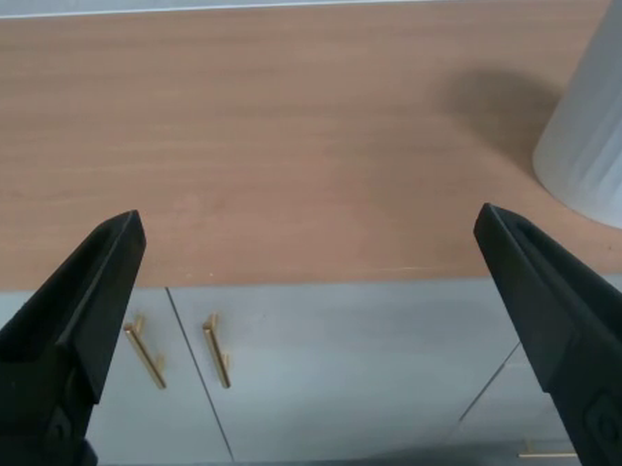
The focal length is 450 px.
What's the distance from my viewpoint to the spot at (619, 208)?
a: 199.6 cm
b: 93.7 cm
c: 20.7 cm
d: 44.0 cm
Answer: d
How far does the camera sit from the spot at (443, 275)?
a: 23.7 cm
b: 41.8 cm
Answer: b
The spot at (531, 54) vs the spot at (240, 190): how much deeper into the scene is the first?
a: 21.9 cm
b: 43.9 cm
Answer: a
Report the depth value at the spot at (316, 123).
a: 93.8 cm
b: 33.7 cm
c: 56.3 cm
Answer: c
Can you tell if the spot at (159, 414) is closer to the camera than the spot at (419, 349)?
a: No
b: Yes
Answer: a
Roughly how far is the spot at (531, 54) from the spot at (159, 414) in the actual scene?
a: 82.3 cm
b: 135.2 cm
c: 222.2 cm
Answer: a
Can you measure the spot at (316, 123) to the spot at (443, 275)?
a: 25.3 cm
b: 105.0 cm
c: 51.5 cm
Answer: a
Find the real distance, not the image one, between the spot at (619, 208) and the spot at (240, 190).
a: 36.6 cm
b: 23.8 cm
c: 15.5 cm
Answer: a
